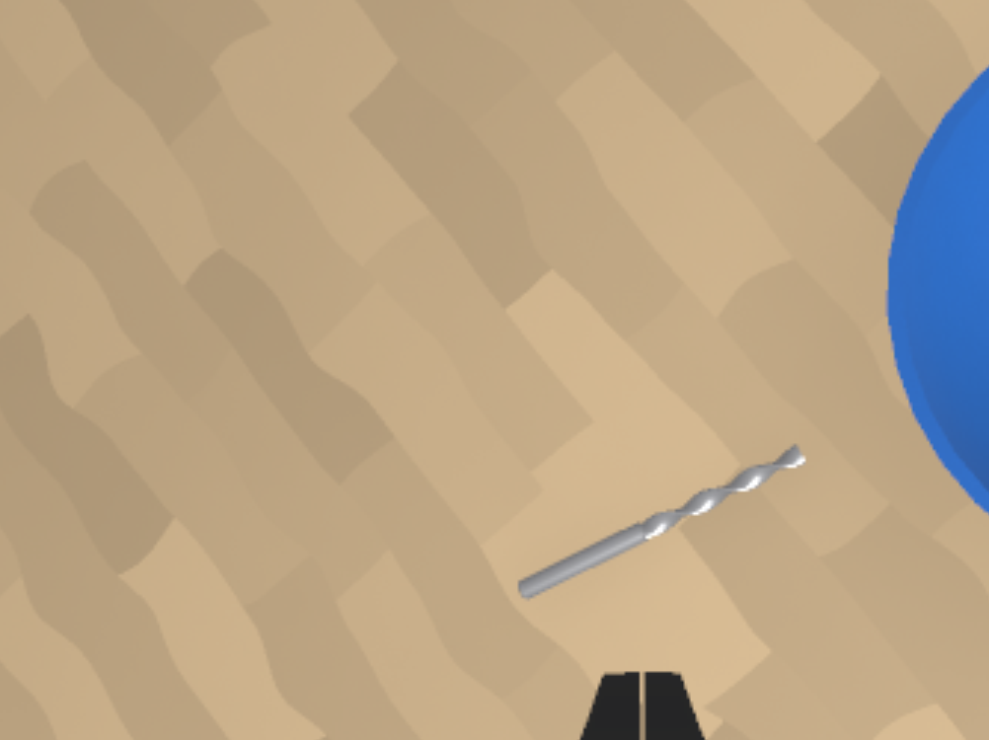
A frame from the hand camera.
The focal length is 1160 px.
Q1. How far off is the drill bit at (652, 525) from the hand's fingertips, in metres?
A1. 0.091

